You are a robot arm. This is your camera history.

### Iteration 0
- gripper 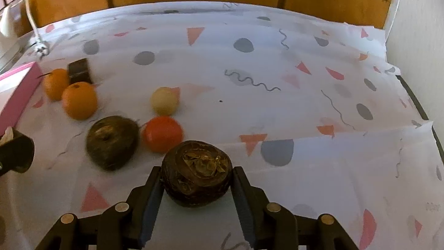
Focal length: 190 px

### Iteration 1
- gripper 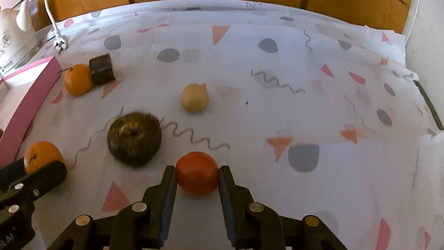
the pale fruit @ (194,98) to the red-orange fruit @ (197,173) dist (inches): 3.0
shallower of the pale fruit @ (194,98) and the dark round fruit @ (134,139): dark round fruit
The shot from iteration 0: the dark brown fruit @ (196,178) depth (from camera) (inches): 4.1
